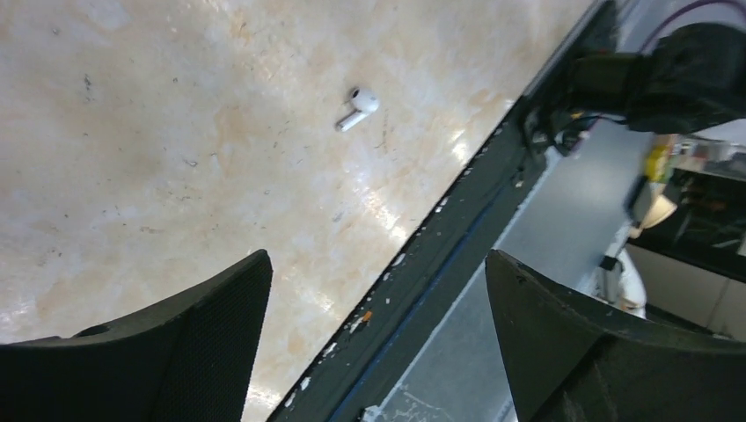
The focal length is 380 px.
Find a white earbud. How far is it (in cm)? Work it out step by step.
Position in the image: (363, 100)
Edges: (353, 126), (369, 89)
Apparent size = sqrt((369 - 353)^2 + (126 - 89)^2) = 40 px
Actual size: about 2.5 cm
Depth = focal length * actual size / apparent size = 380 * 2.5 / 40 = 23.8 cm
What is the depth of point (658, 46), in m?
0.349
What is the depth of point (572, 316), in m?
0.087
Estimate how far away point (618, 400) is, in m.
0.067
